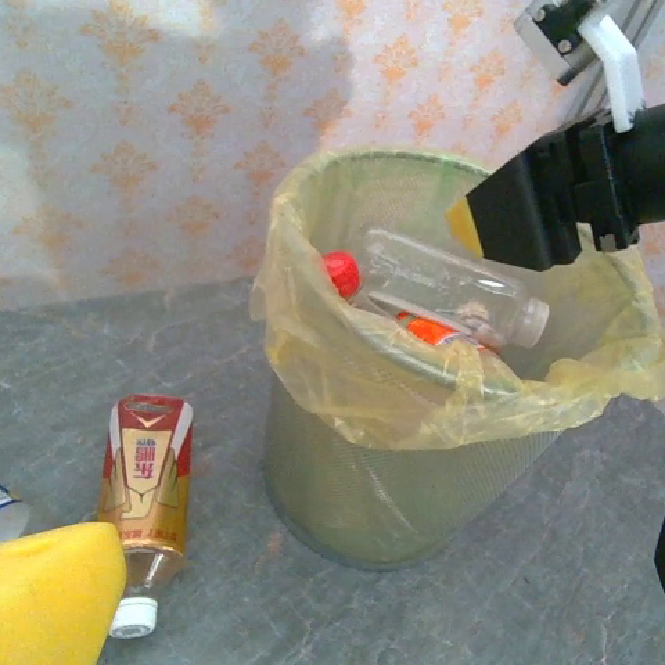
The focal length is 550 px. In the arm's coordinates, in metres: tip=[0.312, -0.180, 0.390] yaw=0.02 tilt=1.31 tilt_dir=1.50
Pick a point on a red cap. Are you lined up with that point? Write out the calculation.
Red cap: at (340, 263)
Going straight down, the gripper lands: below the image
Gap right in the image: about 0.001 m
Gap up in the image: about 0.215 m
Image right, in the arm's axes = (cos(yaw), sin(yaw)) = (cos(0.02), sin(0.02)) = (1.000, 0.020)
Image up, in the arm's axes = (-sin(yaw), cos(yaw)) = (-0.020, 1.000)
Move = gap right * image right + gap up * image up = 0.001 * (1.000, 0.020) + 0.215 * (-0.020, 1.000) = (-0.003, 0.215) m
New position = tip + move = (0.312, -0.180) + (-0.003, 0.215) = (0.309, 0.035) m
Distance to move = sqrt((-0.003)^2 + 0.215^2) = 0.215 m
Lined up (within 0.02 m)? 0.215 >= 0.02, so no
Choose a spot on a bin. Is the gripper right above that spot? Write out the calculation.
Bin: at (398, 435)
Going straight down, the gripper lands: below the image
Gap right in the image: about 0.050 m
Gap up in the image: about 0.137 m
Image right, in the arm's axes = (cos(yaw), sin(yaw)) = (cos(0.02), sin(0.02)) = (1.000, 0.020)
Image up, in the arm's axes = (-sin(yaw), cos(yaw)) = (-0.020, 1.000)
Move = gap right * image right + gap up * image up = 0.050 * (1.000, 0.020) + 0.137 * (-0.020, 1.000) = (0.047, 0.138) m
New position = tip + move = (0.312, -0.180) + (0.047, 0.138) = (0.359, -0.042) m
Distance to move = sqrt(0.047^2 + 0.138^2) = 0.146 m
Lined up (within 0.02 m)? 0.146 >= 0.02, so no
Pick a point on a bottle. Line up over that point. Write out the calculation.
Bottle: at (146, 470)
Going straight down, the gripper lands: below the image
Gap right in the image: about -0.098 m
Gap up in the image: about 0.195 m
Image right, in the arm's axes = (cos(yaw), sin(yaw)) = (cos(0.02), sin(0.02)) = (1.000, 0.020)
Image up, in the arm's axes = (-sin(yaw), cos(yaw)) = (-0.020, 1.000)
Move = gap right * image right + gap up * image up = -0.098 * (1.000, 0.020) + 0.195 * (-0.020, 1.000) = (-0.102, 0.193) m
New position = tip + move = (0.312, -0.180) + (-0.102, 0.193) = (0.210, 0.013) m
Distance to move = sqrt((-0.102)^2 + 0.193^2) = 0.218 m
Lined up already (within 0.02 m)? 0.218 >= 0.02, so no
